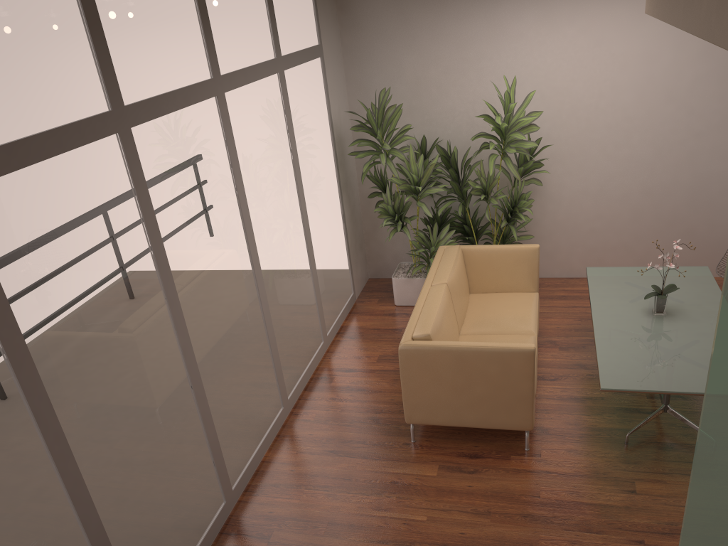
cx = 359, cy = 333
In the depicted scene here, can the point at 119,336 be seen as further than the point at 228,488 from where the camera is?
No

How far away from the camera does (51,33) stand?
2.49 m

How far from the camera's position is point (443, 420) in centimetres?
428

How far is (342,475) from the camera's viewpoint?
4.23 m

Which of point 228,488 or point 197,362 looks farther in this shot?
point 228,488

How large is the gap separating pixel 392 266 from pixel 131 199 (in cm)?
424

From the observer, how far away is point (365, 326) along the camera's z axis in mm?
6089

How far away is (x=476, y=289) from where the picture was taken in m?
5.55

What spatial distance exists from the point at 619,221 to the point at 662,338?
88.9 inches

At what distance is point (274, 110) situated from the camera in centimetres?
455

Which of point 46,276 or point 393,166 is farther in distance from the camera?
point 393,166

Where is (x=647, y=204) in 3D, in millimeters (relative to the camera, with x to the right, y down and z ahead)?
(2742, -1233, 5974)

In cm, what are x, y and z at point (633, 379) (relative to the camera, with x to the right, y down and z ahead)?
(168, 28, 385)

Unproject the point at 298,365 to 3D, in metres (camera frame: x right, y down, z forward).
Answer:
(-0.50, 0.25, 5.09)

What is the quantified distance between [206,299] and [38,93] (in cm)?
149

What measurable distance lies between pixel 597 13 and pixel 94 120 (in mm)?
4483

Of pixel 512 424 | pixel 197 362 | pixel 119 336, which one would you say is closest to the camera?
pixel 119 336

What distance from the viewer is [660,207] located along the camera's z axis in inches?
235

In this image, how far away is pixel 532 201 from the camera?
5.71 metres

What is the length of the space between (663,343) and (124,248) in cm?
338

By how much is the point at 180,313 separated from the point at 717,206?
16.5ft

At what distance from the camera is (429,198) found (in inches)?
256

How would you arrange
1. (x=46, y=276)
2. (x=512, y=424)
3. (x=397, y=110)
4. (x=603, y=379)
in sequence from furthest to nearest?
(x=397, y=110) → (x=512, y=424) → (x=603, y=379) → (x=46, y=276)
